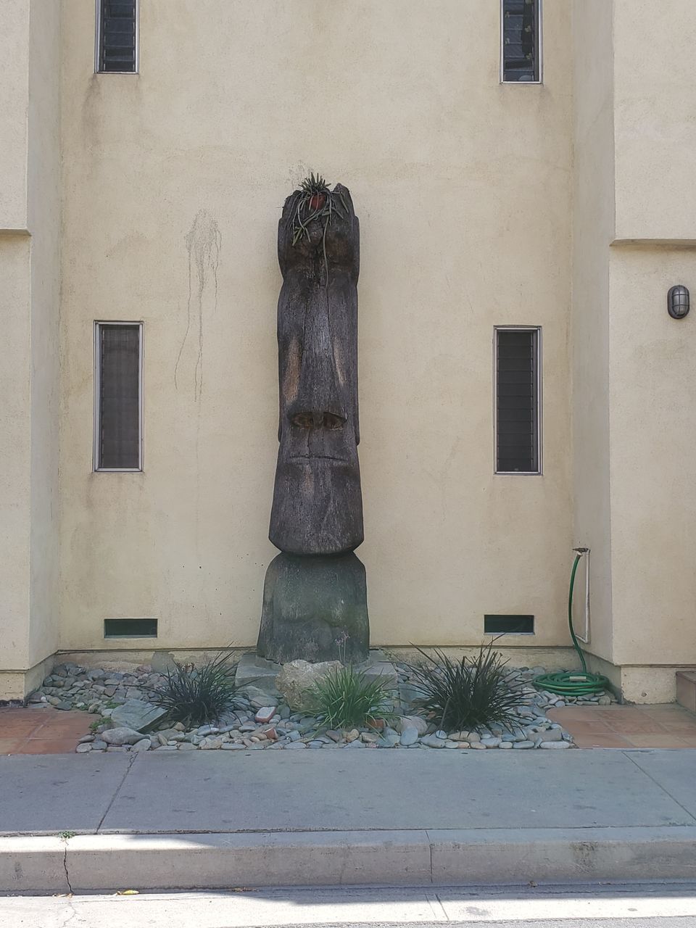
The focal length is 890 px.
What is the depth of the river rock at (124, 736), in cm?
555.5
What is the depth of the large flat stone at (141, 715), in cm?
581.2
